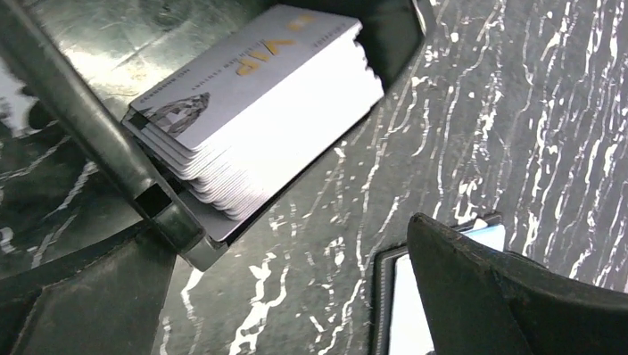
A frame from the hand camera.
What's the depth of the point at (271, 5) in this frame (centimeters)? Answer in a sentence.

The point at (271, 5) lies at roughly 18.6 cm from the camera.

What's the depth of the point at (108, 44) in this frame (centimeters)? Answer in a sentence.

The point at (108, 44) lies at roughly 14.9 cm from the camera.

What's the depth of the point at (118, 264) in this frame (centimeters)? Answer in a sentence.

The point at (118, 264) lies at roughly 9.8 cm from the camera.

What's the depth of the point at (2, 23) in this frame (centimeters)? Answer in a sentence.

The point at (2, 23) lies at roughly 7.9 cm from the camera.

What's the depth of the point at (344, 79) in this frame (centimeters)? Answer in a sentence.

The point at (344, 79) lies at roughly 15.2 cm from the camera.

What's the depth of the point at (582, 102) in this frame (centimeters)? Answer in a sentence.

The point at (582, 102) lies at roughly 42.1 cm from the camera.

